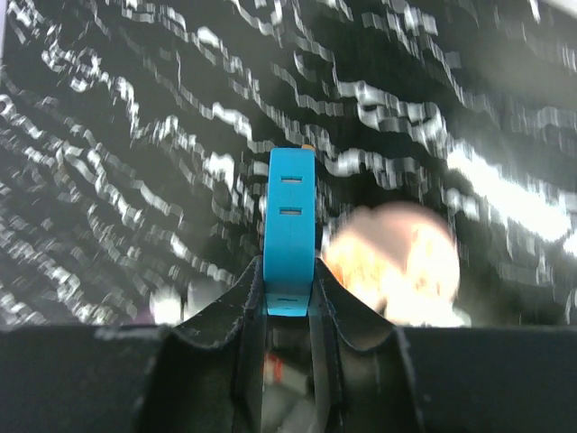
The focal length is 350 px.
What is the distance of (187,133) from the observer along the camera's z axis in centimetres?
38.7

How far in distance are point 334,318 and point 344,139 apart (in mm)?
265

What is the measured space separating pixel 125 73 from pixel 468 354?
0.453m

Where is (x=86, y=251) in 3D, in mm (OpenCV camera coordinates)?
(-297, 45, 505)

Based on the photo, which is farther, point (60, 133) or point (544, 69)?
point (60, 133)

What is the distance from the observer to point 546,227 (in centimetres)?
28.7

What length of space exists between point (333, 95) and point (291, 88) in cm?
4.1

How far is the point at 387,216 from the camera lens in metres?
0.321

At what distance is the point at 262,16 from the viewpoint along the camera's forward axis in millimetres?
323

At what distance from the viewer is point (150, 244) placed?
455mm

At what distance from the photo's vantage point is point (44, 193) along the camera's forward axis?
505mm

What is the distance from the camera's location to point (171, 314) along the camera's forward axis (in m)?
0.477

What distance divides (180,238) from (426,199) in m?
0.286

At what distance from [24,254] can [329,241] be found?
514mm

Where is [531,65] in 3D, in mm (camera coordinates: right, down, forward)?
(179, -116, 261)

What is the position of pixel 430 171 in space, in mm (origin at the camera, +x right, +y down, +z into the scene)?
(121, -42, 308)

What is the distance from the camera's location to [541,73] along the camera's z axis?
0.854ft

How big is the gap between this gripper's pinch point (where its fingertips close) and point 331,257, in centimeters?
12.7

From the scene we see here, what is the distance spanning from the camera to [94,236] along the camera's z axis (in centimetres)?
49.0

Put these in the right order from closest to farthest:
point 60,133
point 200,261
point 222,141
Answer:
point 222,141
point 200,261
point 60,133

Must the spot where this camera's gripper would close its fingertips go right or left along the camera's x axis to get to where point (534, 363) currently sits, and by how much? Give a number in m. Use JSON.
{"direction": "right", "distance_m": 0.024}

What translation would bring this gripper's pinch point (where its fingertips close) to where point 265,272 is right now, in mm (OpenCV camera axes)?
(-8, -1, -24)

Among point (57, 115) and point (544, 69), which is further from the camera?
point (57, 115)

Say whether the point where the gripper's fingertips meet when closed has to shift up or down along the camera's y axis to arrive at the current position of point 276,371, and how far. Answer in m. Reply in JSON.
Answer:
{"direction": "down", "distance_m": 0.088}

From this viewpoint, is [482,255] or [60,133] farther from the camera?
[60,133]

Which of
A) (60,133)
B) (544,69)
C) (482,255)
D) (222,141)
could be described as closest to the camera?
(544,69)

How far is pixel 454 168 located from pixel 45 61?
0.490 meters
